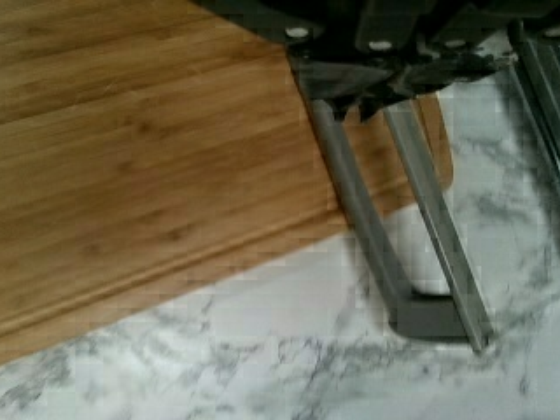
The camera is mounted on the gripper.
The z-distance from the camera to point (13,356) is 311 mm.
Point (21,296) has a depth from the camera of 315 mm.
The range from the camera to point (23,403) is 319 mm.
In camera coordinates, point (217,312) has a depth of 359 mm.
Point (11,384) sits 319 mm from the camera.
